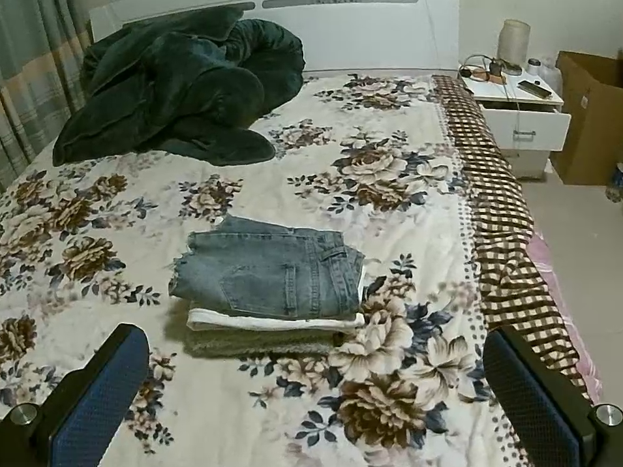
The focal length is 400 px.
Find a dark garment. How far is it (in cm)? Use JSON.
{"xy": [250, 268], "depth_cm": 71.4}
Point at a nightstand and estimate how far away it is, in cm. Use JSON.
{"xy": [530, 126], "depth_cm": 153.2}
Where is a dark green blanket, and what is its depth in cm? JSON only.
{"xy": [181, 82], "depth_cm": 118.2}
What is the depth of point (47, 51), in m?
1.520
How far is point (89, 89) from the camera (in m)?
1.465
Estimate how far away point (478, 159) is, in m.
1.153
